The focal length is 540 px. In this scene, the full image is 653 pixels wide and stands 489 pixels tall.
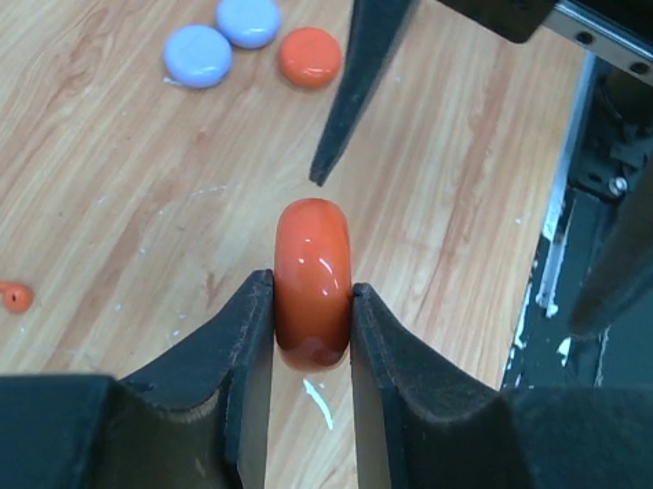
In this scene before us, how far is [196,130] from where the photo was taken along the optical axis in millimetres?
387

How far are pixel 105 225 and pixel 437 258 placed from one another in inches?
9.05

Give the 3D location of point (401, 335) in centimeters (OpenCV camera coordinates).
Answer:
(1.4, 1.7, 10.0)

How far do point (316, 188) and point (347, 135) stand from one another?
9.39 inches

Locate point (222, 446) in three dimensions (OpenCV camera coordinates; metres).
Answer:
(-0.013, 0.026, 0.070)

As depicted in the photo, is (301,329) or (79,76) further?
(79,76)

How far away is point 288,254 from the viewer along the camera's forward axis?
5.34 inches

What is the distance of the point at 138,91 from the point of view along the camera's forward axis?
0.39 metres

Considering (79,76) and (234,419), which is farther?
(79,76)

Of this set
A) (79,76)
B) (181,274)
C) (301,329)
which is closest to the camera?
(301,329)

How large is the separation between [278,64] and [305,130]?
6.0 centimetres

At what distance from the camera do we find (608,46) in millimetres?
169

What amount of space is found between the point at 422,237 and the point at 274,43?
0.19m

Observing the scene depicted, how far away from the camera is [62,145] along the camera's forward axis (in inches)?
14.34

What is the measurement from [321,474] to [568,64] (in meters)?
0.40

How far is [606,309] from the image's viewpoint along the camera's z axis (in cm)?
15.0

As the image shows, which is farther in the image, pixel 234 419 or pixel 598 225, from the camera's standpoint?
pixel 598 225

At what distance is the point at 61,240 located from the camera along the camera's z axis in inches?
13.54

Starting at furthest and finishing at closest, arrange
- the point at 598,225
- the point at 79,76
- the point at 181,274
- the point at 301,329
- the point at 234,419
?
the point at 598,225 → the point at 79,76 → the point at 181,274 → the point at 301,329 → the point at 234,419

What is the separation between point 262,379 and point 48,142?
32.2 centimetres

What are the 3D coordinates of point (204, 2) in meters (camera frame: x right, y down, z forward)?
(-0.099, -0.197, 0.424)

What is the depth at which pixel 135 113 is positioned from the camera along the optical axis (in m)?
0.38

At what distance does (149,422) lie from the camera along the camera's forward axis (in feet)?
0.14
